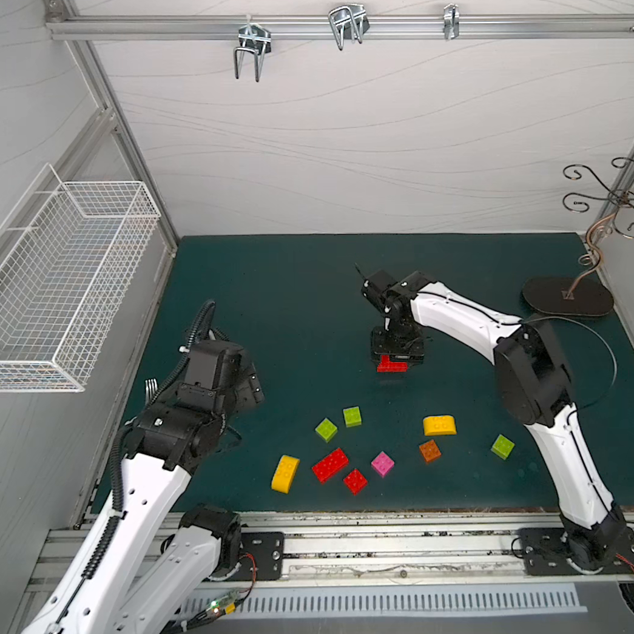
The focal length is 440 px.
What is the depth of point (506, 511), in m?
0.803
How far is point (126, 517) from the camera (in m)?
0.444
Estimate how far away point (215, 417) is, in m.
0.550
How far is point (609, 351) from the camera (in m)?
0.554
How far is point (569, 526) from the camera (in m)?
0.677
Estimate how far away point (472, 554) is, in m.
0.767
